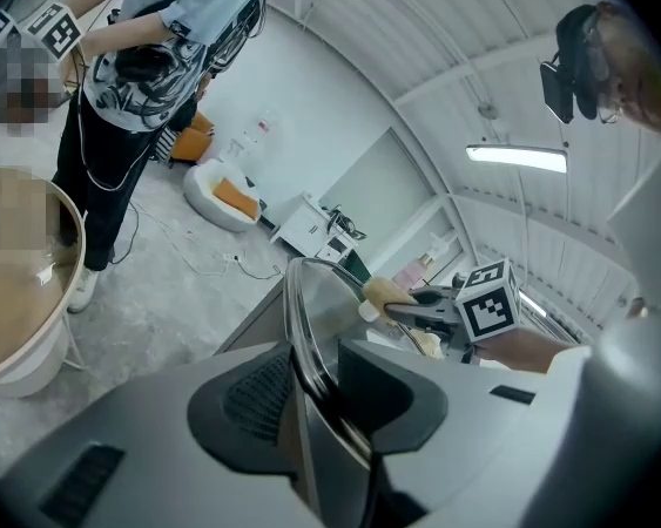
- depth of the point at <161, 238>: 3.0 feet
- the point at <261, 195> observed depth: 7.9 feet
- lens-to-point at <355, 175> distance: 8.7 feet
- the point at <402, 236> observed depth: 10.7 feet
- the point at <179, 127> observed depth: 4.1 feet
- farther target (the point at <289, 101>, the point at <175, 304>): the point at <289, 101>
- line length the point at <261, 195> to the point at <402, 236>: 8.5 feet
